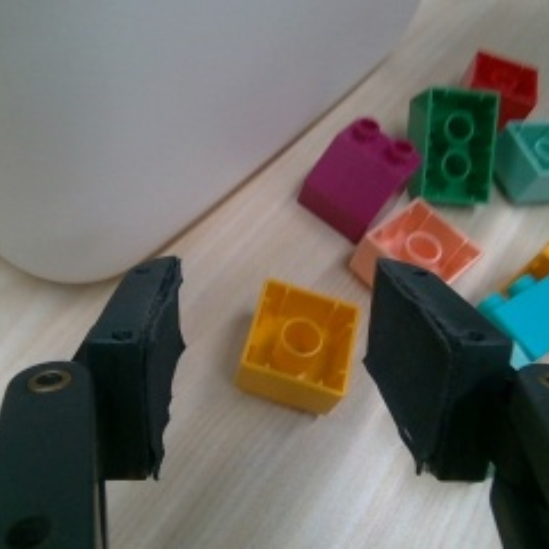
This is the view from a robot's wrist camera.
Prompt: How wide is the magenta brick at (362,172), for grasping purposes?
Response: 4.0 centimetres.

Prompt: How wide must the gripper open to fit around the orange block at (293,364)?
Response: 3.2 centimetres.

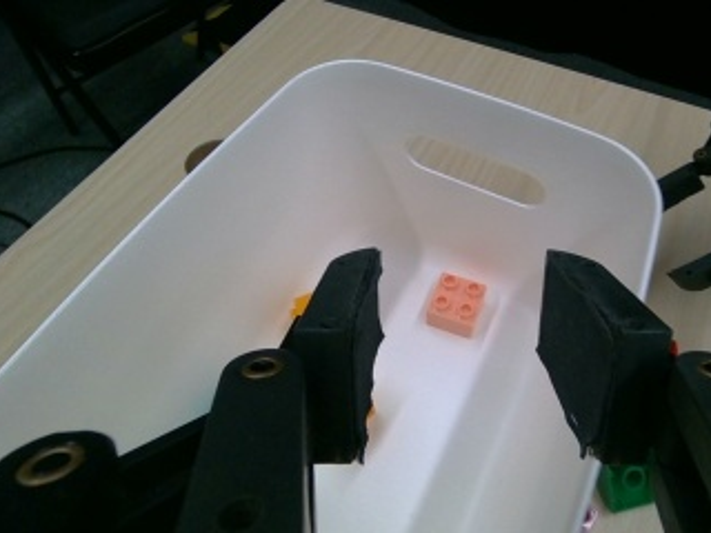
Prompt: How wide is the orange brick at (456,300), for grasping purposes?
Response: 3.2 centimetres.

